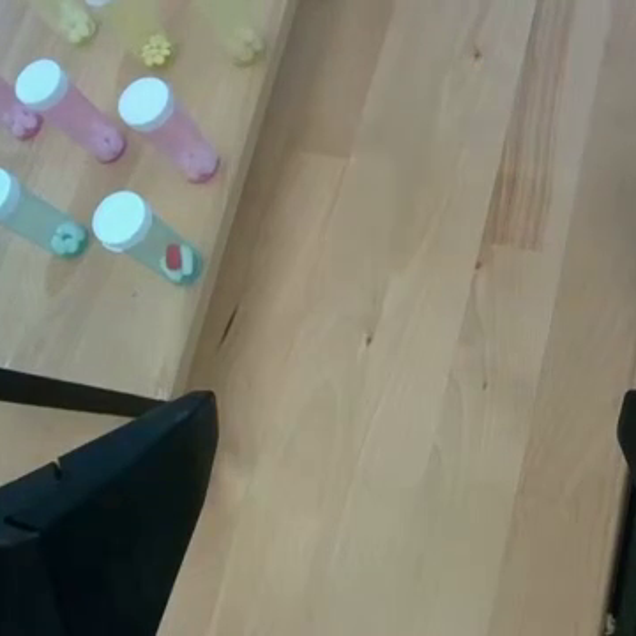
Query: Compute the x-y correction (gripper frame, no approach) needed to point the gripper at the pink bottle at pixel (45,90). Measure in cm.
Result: The gripper should go 17.3 cm left and 6.8 cm up.
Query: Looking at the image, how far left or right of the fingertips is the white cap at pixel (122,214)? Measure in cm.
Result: Around 12.0 cm left.
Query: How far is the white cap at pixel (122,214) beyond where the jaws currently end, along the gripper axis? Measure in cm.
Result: It's 16.4 cm.
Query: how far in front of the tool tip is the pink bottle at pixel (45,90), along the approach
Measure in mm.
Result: Close to 215 mm.
